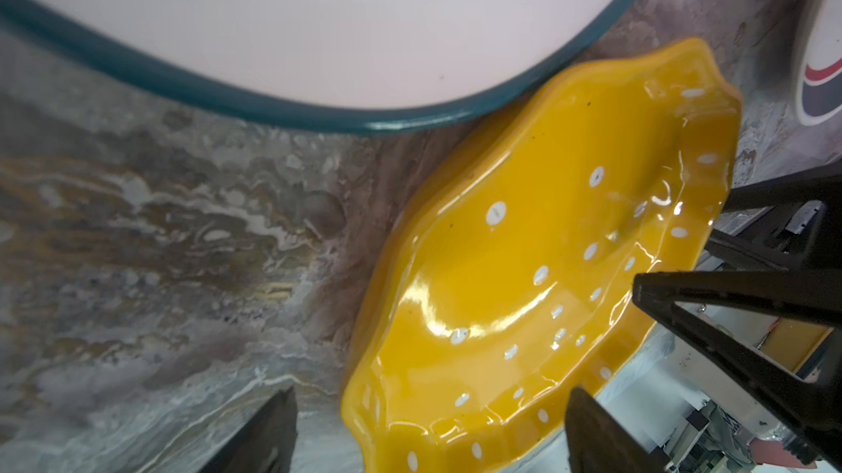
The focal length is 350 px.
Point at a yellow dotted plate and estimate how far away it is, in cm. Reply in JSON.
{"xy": [578, 196], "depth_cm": 13.4}
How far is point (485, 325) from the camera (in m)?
0.145
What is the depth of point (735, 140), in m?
0.142
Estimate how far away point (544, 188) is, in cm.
12.2
